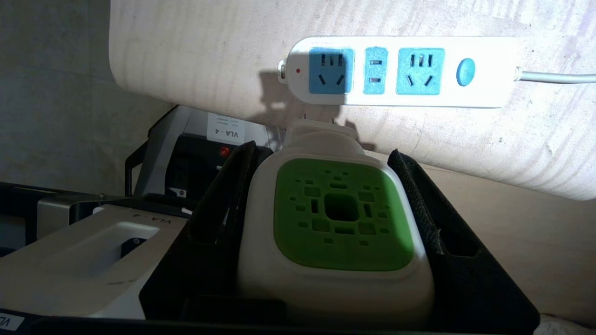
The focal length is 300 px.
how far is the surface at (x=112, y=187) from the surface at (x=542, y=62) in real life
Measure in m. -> 1.248 meters
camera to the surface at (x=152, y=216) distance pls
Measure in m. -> 0.457 meters
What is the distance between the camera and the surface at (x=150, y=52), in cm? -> 25.3 centimeters
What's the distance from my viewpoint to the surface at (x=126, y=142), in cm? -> 104.6 centimeters
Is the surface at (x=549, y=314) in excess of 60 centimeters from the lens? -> yes
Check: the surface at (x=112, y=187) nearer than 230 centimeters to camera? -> yes
